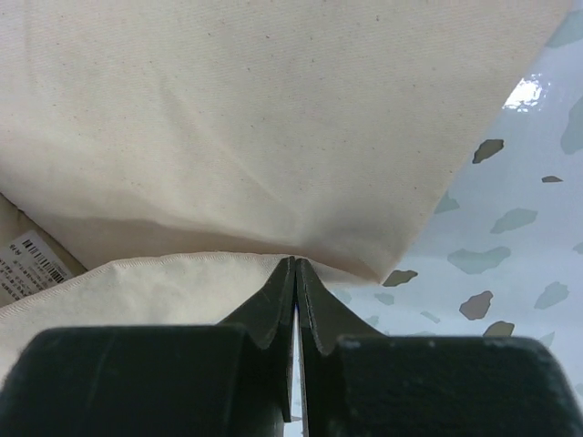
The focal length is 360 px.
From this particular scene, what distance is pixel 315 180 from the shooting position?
131 millimetres

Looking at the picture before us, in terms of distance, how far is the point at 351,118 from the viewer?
0.374ft

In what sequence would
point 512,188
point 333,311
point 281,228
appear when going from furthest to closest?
1. point 281,228
2. point 512,188
3. point 333,311

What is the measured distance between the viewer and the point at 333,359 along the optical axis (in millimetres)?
39

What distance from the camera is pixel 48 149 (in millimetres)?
149

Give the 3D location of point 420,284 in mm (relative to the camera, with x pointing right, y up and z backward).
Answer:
(53, -27, -157)

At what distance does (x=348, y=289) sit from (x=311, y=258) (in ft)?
0.088

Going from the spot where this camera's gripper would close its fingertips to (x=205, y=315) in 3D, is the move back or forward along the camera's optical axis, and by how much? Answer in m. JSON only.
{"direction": "forward", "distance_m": 0.019}

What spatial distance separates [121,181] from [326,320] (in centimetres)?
11.5

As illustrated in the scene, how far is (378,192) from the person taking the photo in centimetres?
12.9

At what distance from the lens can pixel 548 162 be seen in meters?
0.111

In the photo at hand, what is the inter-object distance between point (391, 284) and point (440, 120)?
7.8 cm

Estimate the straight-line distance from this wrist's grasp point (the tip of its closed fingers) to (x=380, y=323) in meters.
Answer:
0.062

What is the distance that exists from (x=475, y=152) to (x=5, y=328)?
0.186m

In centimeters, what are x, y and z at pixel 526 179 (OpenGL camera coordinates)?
(7.4, 1.5, -11.6)

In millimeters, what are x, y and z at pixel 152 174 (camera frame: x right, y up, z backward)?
(-60, 20, -146)

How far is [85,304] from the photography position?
14.8 centimetres

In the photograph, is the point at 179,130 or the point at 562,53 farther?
the point at 179,130

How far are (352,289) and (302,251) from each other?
1.30 inches

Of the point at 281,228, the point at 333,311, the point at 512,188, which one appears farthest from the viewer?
the point at 281,228

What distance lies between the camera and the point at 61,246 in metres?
0.190

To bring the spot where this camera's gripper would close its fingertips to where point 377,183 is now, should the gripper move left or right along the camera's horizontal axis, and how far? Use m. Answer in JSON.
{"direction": "right", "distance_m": 0.029}

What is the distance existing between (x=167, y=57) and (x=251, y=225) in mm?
70

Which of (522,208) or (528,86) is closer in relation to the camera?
(528,86)

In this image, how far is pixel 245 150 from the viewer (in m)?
0.130

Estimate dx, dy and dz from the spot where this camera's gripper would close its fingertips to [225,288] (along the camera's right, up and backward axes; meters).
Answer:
(-0.031, -0.011, -0.010)

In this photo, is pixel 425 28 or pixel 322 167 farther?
pixel 322 167
